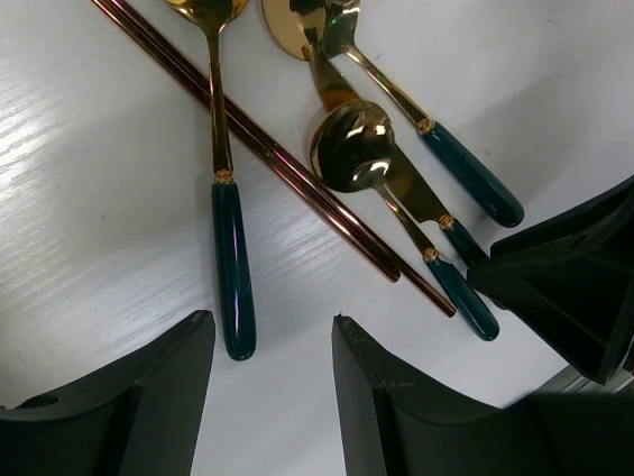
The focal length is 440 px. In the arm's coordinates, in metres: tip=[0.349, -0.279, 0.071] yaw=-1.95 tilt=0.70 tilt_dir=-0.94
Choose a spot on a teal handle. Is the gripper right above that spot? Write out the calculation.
Teal handle: pixel (231, 247)
Where the gripper would land: (229, 282)
Error right in the image ≈ 0.001 m
Error up in the image ≈ 0.016 m
Image right, in the arm's axes = (cos(yaw), sin(yaw)) = (cos(-1.95), sin(-1.95)) = (-0.370, -0.929)
Image up, in the arm's axes = (-sin(yaw), cos(yaw)) = (0.929, -0.370)
Move = error right * image right + error up * image up = 0.001 * (-0.370, -0.929) + 0.016 * (0.929, -0.370) = (0.014, -0.007) m
Goal = tip + move = (0.349, -0.279) + (0.014, -0.007) = (0.363, -0.286) m
Length of the move = sqrt(0.014^2 + (-0.007)^2) = 0.016 m
Lined up (within 0.02 m)? 0.016 < 0.02, so yes
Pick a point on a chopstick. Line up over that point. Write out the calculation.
Chopstick: pixel (338, 216)
Where the gripper would land: (229, 282)
Error right in the image ≈ 0.057 m
Error up in the image ≈ 0.024 m
Image right, in the arm's axes = (cos(yaw), sin(yaw)) = (cos(-1.95), sin(-1.95)) = (-0.370, -0.929)
Image up, in the arm's axes = (-sin(yaw), cos(yaw)) = (0.929, -0.370)
Move = error right * image right + error up * image up = 0.057 * (-0.370, -0.929) + 0.024 * (0.929, -0.370) = (0.001, -0.062) m
Goal = tip + move = (0.349, -0.279) + (0.001, -0.062) = (0.350, -0.341) m
Length of the move = sqrt(0.001^2 + (-0.062)^2) = 0.062 m
Lined up to begin with (within 0.02 m)? 0.062 >= 0.02, so no
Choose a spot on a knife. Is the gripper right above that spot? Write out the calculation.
Knife: pixel (336, 92)
Where the gripper would land: (229, 282)
Error right in the image ≈ 0.052 m
Error up in the image ≈ 0.079 m
Image right, in the arm's axes = (cos(yaw), sin(yaw)) = (cos(-1.95), sin(-1.95)) = (-0.370, -0.929)
Image up, in the arm's axes = (-sin(yaw), cos(yaw)) = (0.929, -0.370)
Move = error right * image right + error up * image up = 0.052 * (-0.370, -0.929) + 0.079 * (0.929, -0.370) = (0.054, -0.078) m
Goal = tip + move = (0.349, -0.279) + (0.054, -0.078) = (0.403, -0.357) m
Length of the move = sqrt(0.054^2 + (-0.078)^2) = 0.095 m
Lined up (within 0.02 m)? 0.095 >= 0.02, so no
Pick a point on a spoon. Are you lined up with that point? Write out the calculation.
Spoon: pixel (211, 16)
Where the gripper would land: (229, 282)
Error right in the image ≈ -0.004 m
Error up in the image ≈ 0.102 m
Image right, in the arm's axes = (cos(yaw), sin(yaw)) = (cos(-1.95), sin(-1.95)) = (-0.370, -0.929)
Image up, in the arm's axes = (-sin(yaw), cos(yaw)) = (0.929, -0.370)
Move = error right * image right + error up * image up = -0.004 * (-0.370, -0.929) + 0.102 * (0.929, -0.370) = (0.096, -0.034) m
Goal = tip + move = (0.349, -0.279) + (0.096, -0.034) = (0.445, -0.313) m
Length of the move = sqrt(0.096^2 + (-0.034)^2) = 0.102 m
Lined up (within 0.02 m)? 0.102 >= 0.02, so no
